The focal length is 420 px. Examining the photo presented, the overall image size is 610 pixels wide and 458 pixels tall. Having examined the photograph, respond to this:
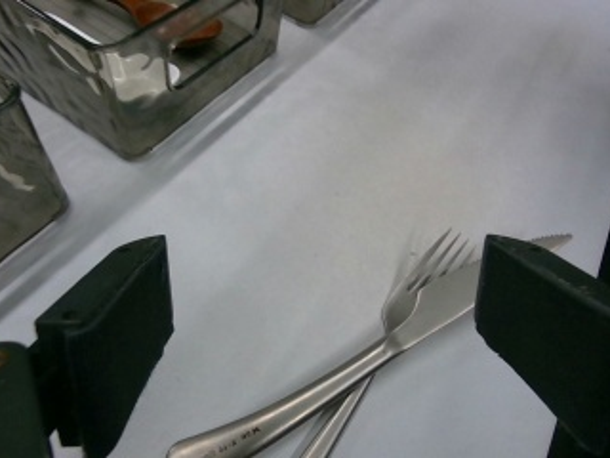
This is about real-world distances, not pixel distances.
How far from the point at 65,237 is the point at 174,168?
7.0 centimetres

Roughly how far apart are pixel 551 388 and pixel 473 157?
0.774 ft

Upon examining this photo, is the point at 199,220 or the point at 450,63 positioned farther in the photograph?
the point at 450,63

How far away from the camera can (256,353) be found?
0.196 metres

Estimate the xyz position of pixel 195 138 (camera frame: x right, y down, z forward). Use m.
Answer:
(-0.069, -0.056, 0.256)

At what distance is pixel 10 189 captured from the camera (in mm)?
174

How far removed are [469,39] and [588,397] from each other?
0.367 m

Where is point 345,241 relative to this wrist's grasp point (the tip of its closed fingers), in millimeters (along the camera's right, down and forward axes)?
(17, -1, 123)

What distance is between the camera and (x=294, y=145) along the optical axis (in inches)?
10.52

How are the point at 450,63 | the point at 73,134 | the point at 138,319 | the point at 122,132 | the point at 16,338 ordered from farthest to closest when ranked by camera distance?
the point at 450,63
the point at 73,134
the point at 122,132
the point at 16,338
the point at 138,319

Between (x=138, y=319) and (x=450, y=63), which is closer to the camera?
(x=138, y=319)

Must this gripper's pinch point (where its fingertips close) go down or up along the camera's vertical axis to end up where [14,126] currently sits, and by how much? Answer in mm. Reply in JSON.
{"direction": "up", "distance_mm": 48}

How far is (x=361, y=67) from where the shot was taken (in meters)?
0.320

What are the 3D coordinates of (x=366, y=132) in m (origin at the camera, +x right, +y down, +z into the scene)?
(0.042, -0.066, 0.284)

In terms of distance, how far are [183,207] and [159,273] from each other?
0.484ft

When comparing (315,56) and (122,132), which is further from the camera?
(315,56)

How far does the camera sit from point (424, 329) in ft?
0.660

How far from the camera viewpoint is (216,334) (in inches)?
7.75

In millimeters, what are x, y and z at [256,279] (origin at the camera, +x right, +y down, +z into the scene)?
(-26, 26, 215)

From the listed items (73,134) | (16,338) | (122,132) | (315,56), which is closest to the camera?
(16,338)

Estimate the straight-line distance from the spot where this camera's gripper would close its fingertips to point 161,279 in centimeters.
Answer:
4.5

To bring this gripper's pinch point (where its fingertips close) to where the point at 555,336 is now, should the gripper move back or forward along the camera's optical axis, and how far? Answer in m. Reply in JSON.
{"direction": "back", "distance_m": 0.036}

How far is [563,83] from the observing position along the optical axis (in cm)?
35.6

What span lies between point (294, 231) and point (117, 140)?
111 mm

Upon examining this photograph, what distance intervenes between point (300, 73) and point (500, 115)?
0.156 metres

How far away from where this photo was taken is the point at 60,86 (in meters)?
0.218

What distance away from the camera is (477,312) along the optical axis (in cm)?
10.1
